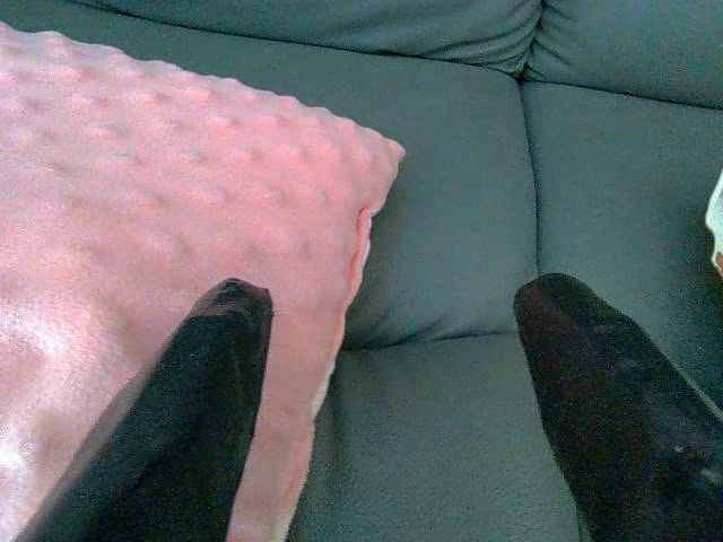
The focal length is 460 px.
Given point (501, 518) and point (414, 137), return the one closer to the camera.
Point (501, 518)

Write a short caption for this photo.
Pink bumpy fabric on a grey-green couch

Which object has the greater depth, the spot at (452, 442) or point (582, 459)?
The spot at (452, 442)

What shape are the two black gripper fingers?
They are long and taper to narrow, blunt tips.

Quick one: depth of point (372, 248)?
23.4 centimetres

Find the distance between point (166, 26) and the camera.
36.7 centimetres

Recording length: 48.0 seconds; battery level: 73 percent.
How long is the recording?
48.0 seconds

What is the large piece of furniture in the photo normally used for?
It is a couch, which is normally used for sitting or lounging on.

